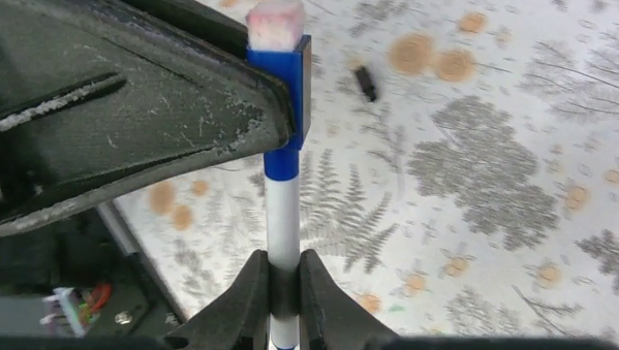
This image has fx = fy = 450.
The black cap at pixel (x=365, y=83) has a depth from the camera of 404 mm.
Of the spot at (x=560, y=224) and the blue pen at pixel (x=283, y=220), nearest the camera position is the blue pen at pixel (x=283, y=220).
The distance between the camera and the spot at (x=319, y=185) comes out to 415 mm.
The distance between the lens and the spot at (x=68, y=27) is 89 mm.
